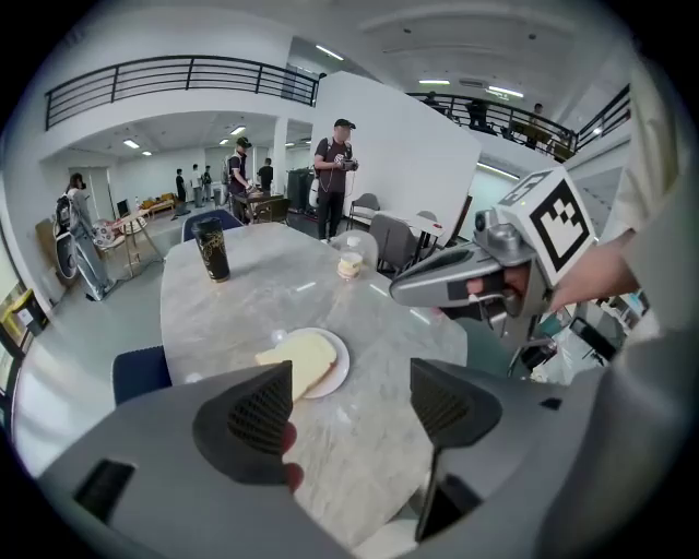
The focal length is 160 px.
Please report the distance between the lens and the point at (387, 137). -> approximately 229.3 centimeters
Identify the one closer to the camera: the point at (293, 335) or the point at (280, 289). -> the point at (293, 335)
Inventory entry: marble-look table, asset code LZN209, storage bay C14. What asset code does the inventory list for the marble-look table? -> The asset code listed for the table is LZN209.
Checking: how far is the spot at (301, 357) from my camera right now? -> approximately 29.6 centimeters
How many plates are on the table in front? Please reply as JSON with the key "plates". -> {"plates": 1}
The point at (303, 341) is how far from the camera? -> approximately 32.4 centimeters
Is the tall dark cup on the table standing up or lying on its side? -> Standing upright
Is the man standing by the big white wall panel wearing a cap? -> Yes, a dark cap
